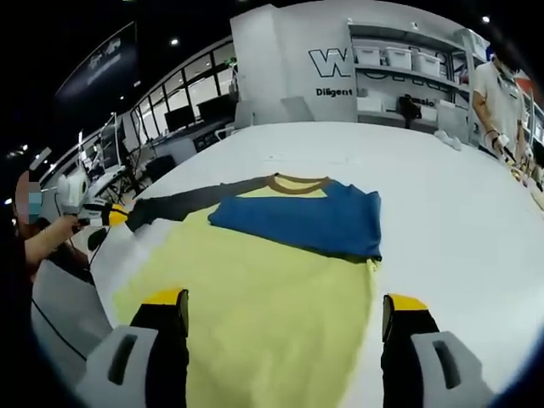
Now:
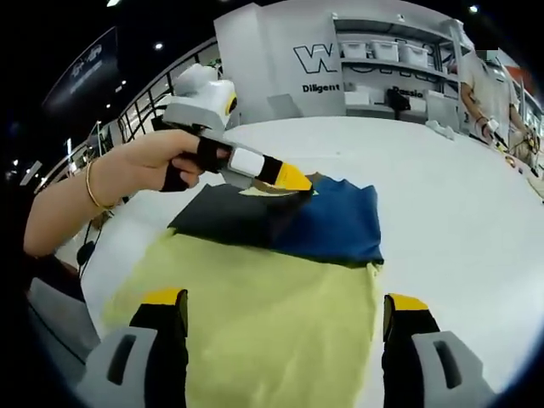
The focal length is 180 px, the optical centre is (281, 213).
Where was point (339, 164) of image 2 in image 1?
[347, 169]
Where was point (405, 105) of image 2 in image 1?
[416, 114]
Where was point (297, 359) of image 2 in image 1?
[297, 342]
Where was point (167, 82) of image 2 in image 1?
[182, 77]
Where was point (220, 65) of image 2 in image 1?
[235, 64]
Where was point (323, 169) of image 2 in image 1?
[332, 174]
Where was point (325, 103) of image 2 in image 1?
[337, 107]
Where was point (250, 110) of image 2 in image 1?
[263, 111]
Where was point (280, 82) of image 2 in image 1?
[294, 85]
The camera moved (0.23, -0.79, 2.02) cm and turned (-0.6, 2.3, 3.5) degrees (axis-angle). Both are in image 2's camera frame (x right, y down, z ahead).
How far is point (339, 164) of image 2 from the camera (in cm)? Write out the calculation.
Match in image 1: (347, 169)
Lens distortion: small
With the camera's turn undone = (347, 169) rotated by (0.6, -2.3, -3.5) degrees = (336, 164)
Disparity in x = 336 − 339 = -3 px, too small to triangulate
Depth ≈ 37.9 cm
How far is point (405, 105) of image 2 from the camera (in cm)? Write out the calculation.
Match in image 1: (416, 114)
Lens distortion: too large to triangulate
Depth ≈ 133.4 cm
